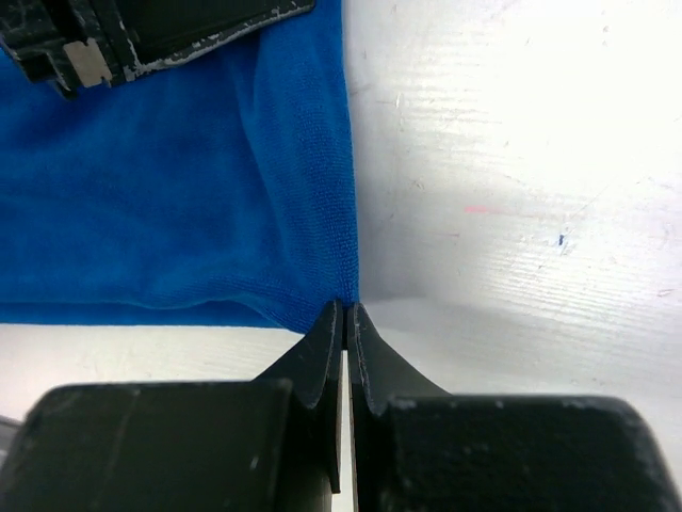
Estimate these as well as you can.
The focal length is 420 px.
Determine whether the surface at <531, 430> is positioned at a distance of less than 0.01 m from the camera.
no

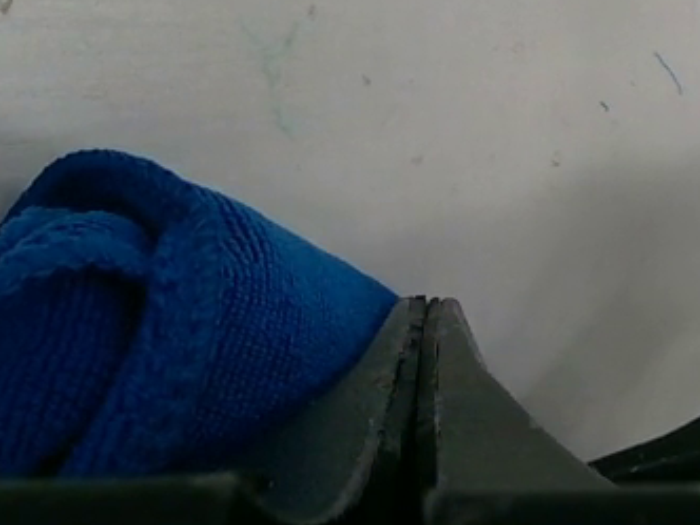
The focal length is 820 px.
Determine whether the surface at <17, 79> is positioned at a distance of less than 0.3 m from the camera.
yes

